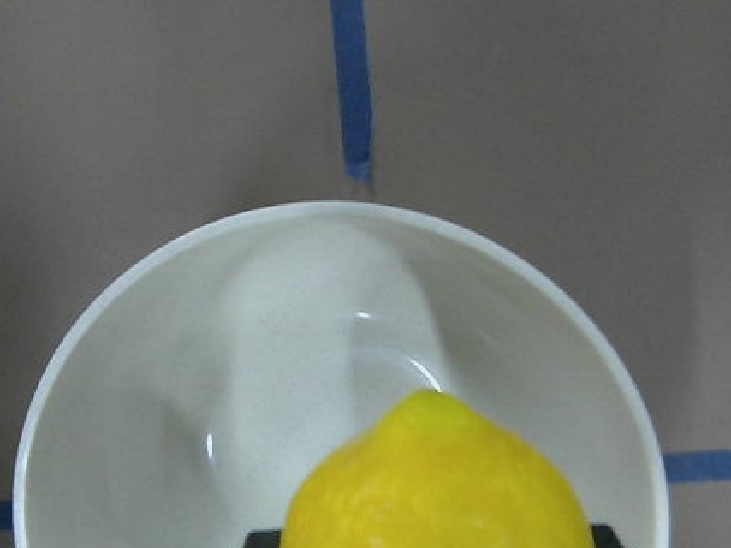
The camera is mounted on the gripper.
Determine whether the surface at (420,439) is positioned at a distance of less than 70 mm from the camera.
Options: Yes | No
No
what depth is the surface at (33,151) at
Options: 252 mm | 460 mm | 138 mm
252 mm
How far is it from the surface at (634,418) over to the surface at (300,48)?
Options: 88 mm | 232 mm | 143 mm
143 mm
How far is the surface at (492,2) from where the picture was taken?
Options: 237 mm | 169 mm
237 mm
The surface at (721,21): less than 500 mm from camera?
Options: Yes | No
Yes
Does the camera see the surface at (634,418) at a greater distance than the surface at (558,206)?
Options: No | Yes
No
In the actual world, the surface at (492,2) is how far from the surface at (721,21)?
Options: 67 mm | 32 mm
67 mm
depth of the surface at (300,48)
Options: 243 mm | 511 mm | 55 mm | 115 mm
243 mm
